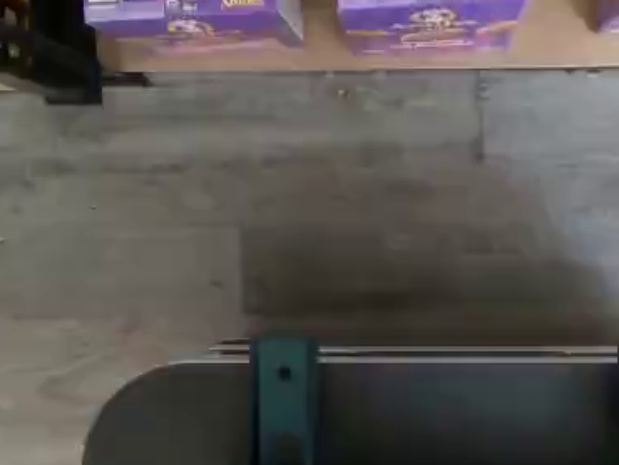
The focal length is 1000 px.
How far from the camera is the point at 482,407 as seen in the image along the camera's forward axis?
2.193 ft

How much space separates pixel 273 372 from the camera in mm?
650

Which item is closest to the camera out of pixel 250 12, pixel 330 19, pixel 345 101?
pixel 250 12

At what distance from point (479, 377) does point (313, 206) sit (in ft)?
1.235

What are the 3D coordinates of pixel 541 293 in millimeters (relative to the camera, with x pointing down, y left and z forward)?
(61, -229, 984)

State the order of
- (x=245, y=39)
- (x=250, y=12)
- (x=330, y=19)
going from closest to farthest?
(x=250, y=12)
(x=245, y=39)
(x=330, y=19)

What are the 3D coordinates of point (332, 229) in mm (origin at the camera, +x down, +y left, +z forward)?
(-2, -22, 1006)

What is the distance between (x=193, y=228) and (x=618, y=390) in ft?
1.634

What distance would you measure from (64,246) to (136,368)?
0.142m

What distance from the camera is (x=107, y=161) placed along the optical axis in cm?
103.0

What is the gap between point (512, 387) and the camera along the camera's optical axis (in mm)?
666

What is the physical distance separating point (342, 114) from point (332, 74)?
41 millimetres

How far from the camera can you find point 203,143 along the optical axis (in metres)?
1.019

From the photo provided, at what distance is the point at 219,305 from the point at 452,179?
10.40 inches

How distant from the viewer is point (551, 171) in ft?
3.211

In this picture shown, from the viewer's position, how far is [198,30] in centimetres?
78.4

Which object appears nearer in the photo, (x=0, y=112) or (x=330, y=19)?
(x=330, y=19)

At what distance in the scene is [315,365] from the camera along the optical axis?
2.136ft

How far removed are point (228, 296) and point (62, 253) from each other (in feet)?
0.562

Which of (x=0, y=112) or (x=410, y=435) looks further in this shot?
(x=0, y=112)

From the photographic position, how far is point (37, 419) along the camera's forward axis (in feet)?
3.437

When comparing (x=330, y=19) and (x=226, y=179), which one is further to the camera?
(x=226, y=179)

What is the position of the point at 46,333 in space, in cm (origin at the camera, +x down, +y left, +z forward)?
(10.1, 26.2, 104.3)
